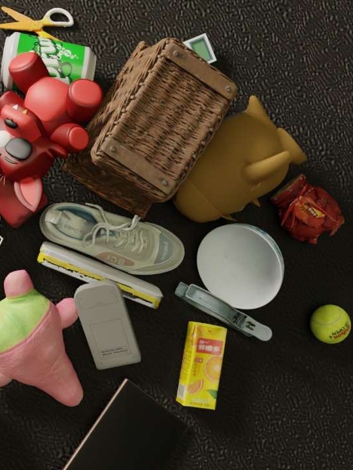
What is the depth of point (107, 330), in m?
0.931
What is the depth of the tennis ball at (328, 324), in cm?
101.5
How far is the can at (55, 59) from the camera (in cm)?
94.3
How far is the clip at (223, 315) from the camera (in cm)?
99.9
